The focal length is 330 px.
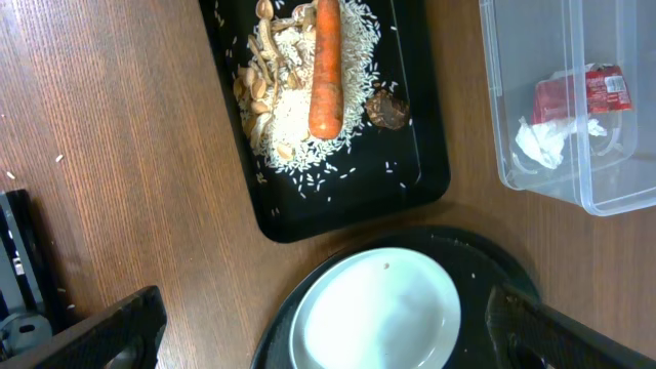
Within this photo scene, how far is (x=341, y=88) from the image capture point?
28.8 cm

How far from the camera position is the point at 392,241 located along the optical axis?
351 mm

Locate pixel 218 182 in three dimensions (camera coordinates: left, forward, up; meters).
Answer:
(0.102, 0.308, 0.002)

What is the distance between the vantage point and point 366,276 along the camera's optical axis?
0.354 metres

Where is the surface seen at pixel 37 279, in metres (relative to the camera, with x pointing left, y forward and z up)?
(0.240, 0.270, -0.077)

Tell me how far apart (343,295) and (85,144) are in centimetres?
27.8

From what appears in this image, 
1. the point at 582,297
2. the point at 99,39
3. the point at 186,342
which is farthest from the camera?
the point at 582,297

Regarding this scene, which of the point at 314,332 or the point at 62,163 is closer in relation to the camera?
the point at 62,163

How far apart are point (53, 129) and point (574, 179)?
442 millimetres

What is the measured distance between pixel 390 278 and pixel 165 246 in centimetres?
22.8

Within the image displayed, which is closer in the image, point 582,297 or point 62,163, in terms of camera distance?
point 62,163

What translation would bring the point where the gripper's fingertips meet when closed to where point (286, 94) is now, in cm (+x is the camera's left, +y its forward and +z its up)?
(3.7, 20.2, 11.5)

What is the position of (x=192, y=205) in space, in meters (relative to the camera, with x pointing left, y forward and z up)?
(0.126, 0.306, -0.018)

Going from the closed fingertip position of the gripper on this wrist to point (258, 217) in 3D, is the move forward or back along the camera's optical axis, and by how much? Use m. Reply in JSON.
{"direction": "forward", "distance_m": 0.212}

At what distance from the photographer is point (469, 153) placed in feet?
1.200

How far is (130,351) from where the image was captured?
8.2 cm

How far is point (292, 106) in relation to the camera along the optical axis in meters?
0.302

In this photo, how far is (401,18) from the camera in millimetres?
320

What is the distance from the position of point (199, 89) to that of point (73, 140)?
0.112m

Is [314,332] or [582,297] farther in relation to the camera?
[582,297]

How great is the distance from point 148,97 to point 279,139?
11.7cm

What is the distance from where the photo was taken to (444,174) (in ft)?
1.101

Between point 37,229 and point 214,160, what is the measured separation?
157 millimetres

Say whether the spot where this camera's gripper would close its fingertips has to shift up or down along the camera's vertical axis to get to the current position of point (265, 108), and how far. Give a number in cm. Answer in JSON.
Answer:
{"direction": "up", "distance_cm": 10.3}

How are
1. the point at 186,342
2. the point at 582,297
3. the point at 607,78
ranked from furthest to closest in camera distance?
the point at 582,297
the point at 607,78
the point at 186,342

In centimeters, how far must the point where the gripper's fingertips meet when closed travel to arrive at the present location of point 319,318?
27.5

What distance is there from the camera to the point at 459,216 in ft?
1.229
